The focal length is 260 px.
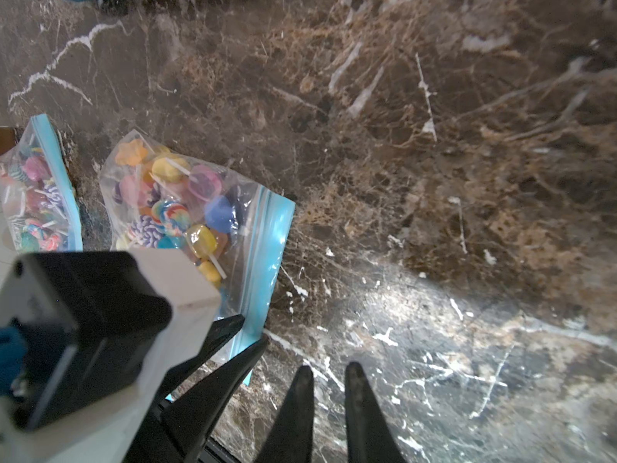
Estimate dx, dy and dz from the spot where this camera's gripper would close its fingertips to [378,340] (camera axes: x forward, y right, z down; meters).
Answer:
(0.049, 0.031, 0.007)

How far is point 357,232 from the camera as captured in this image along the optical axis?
0.137m

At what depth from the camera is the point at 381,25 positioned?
0.361 feet

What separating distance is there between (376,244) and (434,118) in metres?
0.060

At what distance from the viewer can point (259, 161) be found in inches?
6.41

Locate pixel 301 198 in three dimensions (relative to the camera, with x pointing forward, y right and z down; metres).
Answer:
(0.152, -0.004, -0.018)

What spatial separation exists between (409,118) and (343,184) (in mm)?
42

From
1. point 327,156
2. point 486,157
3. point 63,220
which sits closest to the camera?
point 486,157

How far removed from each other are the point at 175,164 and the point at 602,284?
0.229 meters

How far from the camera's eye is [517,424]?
0.114m

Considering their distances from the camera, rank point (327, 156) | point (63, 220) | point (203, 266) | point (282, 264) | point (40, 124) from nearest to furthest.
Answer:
point (327, 156) → point (282, 264) → point (203, 266) → point (40, 124) → point (63, 220)

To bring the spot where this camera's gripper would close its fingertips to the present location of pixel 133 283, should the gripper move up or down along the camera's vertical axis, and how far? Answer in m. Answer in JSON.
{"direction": "up", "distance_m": 0.036}

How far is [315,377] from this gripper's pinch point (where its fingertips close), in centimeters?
9.2

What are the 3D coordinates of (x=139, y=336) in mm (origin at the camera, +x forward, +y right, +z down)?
(70, -43, 25)

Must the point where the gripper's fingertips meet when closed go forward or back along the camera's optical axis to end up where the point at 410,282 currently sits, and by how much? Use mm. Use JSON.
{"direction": "forward", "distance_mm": 32}

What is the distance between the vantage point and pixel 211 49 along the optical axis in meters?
0.164

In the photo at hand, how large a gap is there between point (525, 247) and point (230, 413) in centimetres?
26.2

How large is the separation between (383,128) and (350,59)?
0.034 m

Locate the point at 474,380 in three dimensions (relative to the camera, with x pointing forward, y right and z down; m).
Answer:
(0.120, 0.081, 0.067)

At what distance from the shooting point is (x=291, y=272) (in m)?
0.168

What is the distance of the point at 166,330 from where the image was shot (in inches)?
2.99

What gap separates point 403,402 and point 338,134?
0.468ft

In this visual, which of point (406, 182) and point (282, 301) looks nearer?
point (406, 182)

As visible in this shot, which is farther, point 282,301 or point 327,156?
point 282,301

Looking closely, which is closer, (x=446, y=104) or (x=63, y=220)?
(x=446, y=104)

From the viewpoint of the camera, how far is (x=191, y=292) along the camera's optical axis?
8.6 centimetres

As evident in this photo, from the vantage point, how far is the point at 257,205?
0.171 metres
